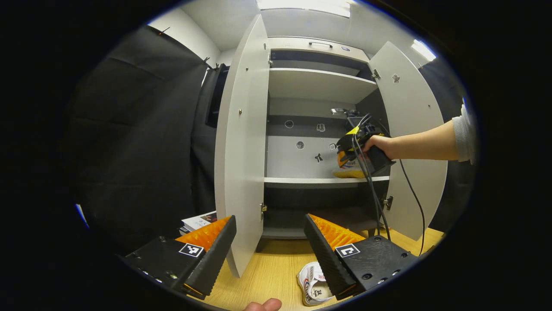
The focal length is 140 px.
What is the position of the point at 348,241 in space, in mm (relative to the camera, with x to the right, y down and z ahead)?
(58, 76, 78)

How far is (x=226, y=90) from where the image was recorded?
151mm

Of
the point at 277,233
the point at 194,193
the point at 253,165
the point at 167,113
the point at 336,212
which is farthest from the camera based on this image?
the point at 194,193

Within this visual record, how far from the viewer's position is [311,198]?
59.7cm

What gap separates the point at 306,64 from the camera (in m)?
0.508

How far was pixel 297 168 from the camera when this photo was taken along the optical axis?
655 millimetres

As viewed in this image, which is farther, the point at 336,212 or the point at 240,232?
the point at 336,212

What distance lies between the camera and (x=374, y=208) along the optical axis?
1.338 feet

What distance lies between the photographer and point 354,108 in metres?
0.630

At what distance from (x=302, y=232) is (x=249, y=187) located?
0.887 ft

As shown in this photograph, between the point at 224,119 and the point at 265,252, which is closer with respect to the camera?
the point at 224,119

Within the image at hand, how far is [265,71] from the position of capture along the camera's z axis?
35.7cm

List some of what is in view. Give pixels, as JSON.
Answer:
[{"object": "table", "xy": [267, 272]}]

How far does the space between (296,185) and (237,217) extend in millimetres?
450

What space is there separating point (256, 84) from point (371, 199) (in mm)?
619

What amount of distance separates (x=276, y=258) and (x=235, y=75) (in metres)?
0.556

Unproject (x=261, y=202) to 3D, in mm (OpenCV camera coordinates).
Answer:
(-37, 140, 360)

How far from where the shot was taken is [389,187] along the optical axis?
1.128 feet
